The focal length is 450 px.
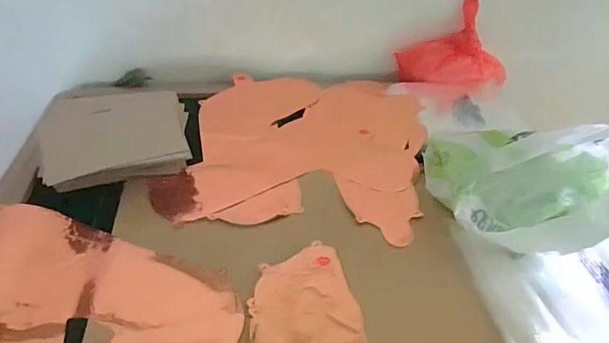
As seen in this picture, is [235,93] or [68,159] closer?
[68,159]

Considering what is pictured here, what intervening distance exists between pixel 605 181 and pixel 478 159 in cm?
19.2

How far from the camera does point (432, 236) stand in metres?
0.64

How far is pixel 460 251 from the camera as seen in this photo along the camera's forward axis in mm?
597

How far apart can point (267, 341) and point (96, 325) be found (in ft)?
0.64

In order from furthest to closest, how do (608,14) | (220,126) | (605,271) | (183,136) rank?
1. (608,14)
2. (220,126)
3. (183,136)
4. (605,271)

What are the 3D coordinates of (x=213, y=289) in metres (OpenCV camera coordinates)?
(-0.109, 0.141, 0.539)

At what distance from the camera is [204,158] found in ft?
2.48

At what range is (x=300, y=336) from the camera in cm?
49.7

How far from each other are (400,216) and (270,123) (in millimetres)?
314

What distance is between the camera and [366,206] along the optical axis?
2.227ft

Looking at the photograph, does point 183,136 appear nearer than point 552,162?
No

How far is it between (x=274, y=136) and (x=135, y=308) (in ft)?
1.31

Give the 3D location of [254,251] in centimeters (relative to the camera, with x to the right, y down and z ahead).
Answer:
(-6.6, 10.5, 59.5)

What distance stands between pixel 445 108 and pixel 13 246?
2.589 feet

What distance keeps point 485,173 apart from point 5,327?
0.61 m

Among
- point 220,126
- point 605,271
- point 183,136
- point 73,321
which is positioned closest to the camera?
point 73,321

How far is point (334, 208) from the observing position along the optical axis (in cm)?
67.1

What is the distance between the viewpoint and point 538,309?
553mm

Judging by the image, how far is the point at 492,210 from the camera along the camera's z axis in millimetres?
626

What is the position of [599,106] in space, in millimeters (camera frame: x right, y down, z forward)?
(891, -199, 1361)

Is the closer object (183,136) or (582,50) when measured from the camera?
(183,136)

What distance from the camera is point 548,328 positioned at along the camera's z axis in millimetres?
534
